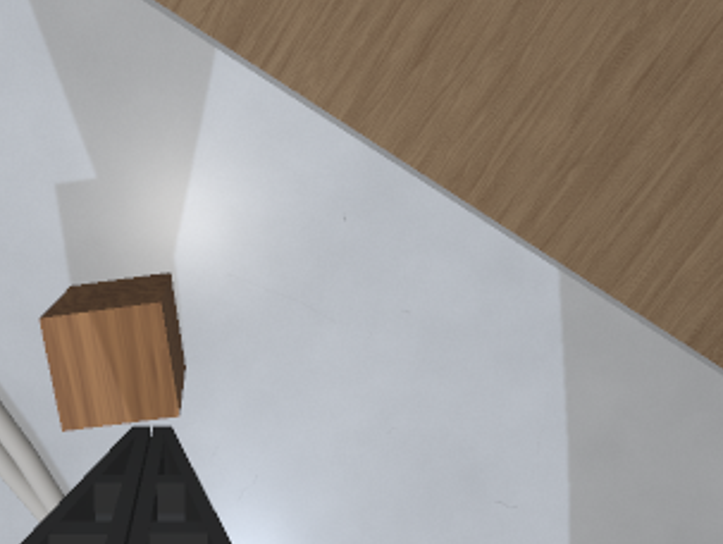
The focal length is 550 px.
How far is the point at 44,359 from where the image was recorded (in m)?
0.150

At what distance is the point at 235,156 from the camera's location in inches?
5.96

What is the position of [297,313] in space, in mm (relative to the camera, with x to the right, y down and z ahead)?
(-21, 12, 167)

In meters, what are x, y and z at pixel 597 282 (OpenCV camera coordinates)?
(0.354, 0.013, 1.039)

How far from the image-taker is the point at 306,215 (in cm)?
16.1

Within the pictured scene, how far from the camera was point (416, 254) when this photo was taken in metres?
0.172

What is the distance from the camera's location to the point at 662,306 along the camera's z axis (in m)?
1.077

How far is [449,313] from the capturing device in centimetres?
17.9

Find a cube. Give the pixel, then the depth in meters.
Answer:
(115, 351), 0.126 meters

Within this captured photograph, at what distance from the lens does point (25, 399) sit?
5.96 inches

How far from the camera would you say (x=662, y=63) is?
0.975m
